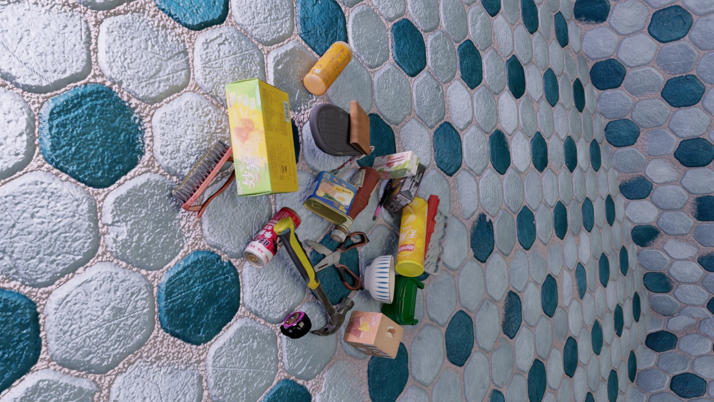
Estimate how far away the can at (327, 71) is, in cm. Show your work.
Edges: (348, 45), (308, 91)
Actual size across the line of sight ~ 14.2 cm
Size in pixels = sqrt((348 - 308)**2 + (91 - 45)**2) = 61 px
Focal length ~ 510 px
Distance = focal length * actual size / size in pixels = 510 * 14.2 / 61 = 118.7 cm
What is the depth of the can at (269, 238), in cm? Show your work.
Edges: (294, 210), (250, 263)
Actual size across the line of sight ~ 14.0 cm
Size in pixels = sqrt((294 - 250)**2 + (263 - 210)**2) = 69 px
Distance = focal length * actual size / size in pixels = 510 * 14.0 / 69 = 103.5 cm
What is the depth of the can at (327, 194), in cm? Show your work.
Edges: (304, 202), (346, 221)
Actual size across the line of sight ~ 10.6 cm
Size in pixels = sqrt((346 - 304)**2 + (221 - 202)**2) = 46 px
Distance = focal length * actual size / size in pixels = 510 * 10.6 / 46 = 117.5 cm
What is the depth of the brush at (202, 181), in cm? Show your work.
Edges: (231, 147), (182, 208)
Actual size across the line of sight ~ 14.3 cm
Size in pixels = sqrt((231 - 182)**2 + (208 - 147)**2) = 78 px
Distance = focal length * actual size / size in pixels = 510 * 14.3 / 78 = 93.5 cm
